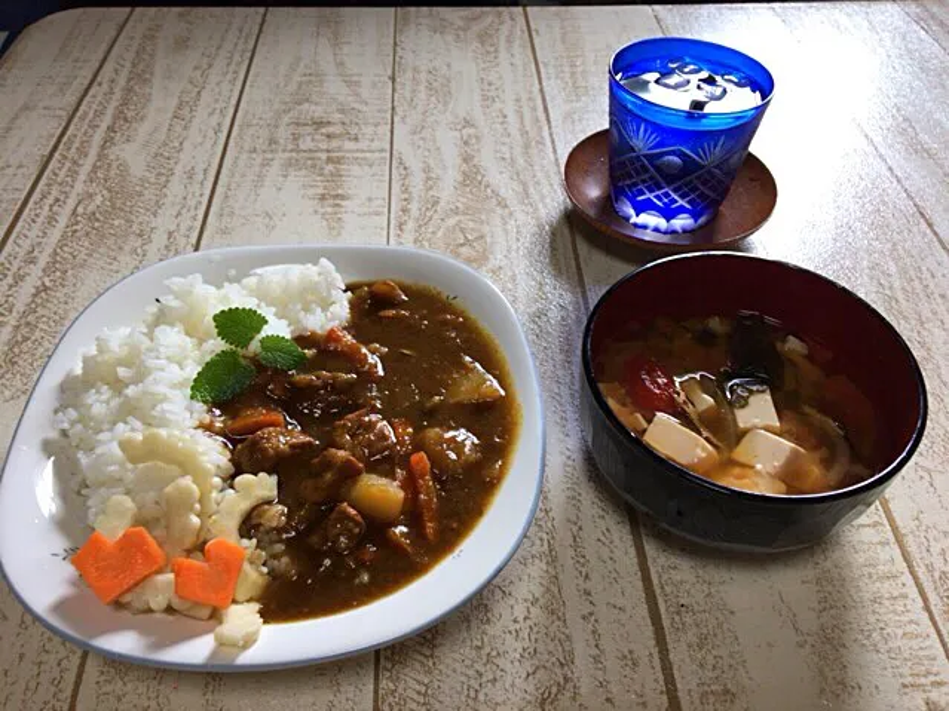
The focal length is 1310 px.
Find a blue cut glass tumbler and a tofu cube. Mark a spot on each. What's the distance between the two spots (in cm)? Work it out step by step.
Blue cut glass tumbler: at (680, 129), depth ≈ 64.2 cm
Tofu cube: at (770, 453), depth ≈ 53.2 cm
Difference across the image ≈ 15.2 cm
Depth difference = 64.2 - 53.2 = 11.0 cm
Total distance = √(difference across the image² + depth difference²) = √(15.2² + 11.0²) = 18.8 cm
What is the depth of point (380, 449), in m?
0.56
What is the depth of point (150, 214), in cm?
72.3
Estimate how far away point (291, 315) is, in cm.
62.0
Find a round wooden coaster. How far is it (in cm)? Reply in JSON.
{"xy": [709, 236], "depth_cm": 68.3}
